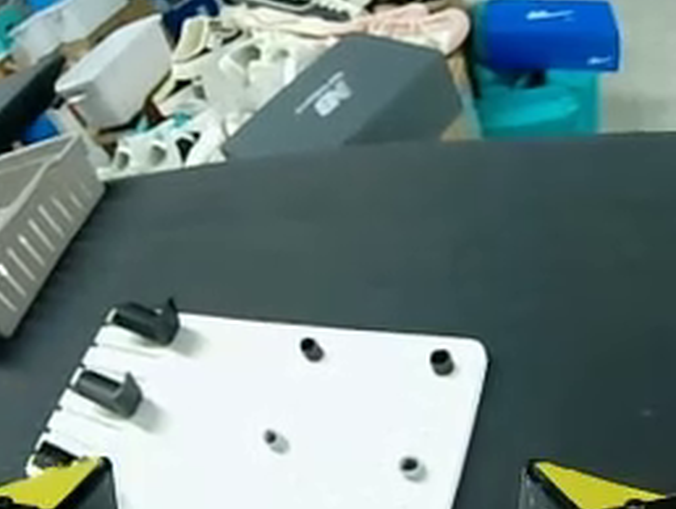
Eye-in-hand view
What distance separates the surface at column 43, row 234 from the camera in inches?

20.6

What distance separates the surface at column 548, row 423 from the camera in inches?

10.0

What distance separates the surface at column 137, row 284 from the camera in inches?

17.9

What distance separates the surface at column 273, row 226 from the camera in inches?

17.2

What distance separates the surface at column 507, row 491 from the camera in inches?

9.4

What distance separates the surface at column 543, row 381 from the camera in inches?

10.6

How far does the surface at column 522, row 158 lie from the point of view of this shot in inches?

15.3

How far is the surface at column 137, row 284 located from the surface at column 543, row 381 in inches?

13.4

